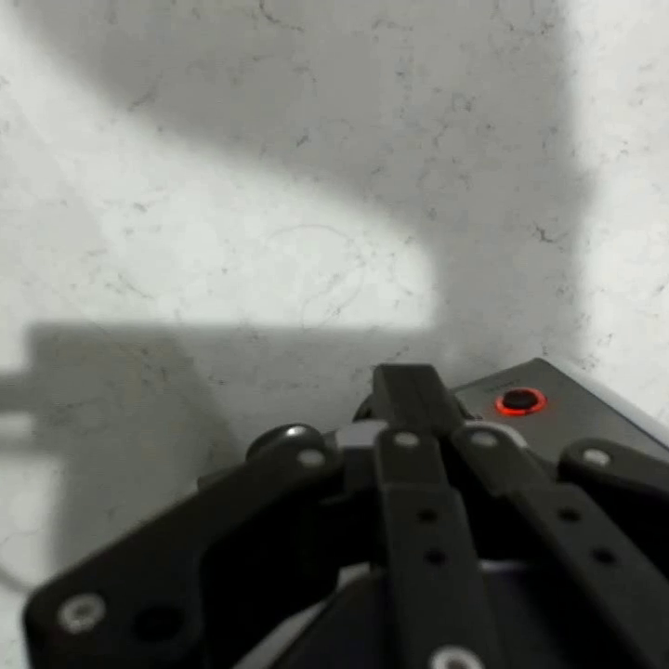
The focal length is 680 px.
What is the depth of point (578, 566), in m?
0.087
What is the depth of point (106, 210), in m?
0.220
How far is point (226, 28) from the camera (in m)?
0.208
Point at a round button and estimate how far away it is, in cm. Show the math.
Position in the image: (520, 400)
Edges: (496, 401), (545, 401)
Apparent size = 545 - 496 = 49 px
Real size ≈ 1.5 cm
Depth = focal length · real size / apparent size = 680 · 1.5 / 49 = 20.8 cm
